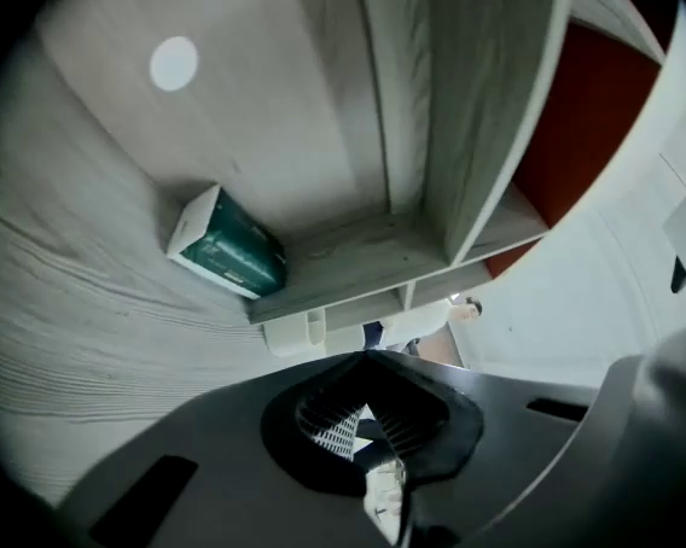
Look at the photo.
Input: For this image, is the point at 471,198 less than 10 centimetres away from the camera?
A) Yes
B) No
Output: B) No
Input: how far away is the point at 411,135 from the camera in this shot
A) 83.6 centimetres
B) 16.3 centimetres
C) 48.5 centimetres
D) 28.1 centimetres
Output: B) 16.3 centimetres
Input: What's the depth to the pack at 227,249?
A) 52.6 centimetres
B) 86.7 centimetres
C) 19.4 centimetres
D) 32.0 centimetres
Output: C) 19.4 centimetres
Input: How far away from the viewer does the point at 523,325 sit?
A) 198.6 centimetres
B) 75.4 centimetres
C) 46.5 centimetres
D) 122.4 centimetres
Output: A) 198.6 centimetres
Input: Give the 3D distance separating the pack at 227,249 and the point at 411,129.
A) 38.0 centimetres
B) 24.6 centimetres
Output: B) 24.6 centimetres
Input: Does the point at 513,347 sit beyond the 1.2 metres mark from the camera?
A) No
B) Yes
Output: B) Yes
